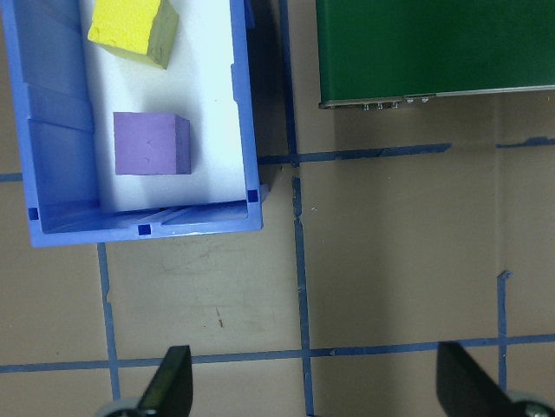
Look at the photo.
<question>the purple block at column 153, row 143, width
Use centimetres. Round it.</question>
<answer>Probably around 7 centimeters.</answer>
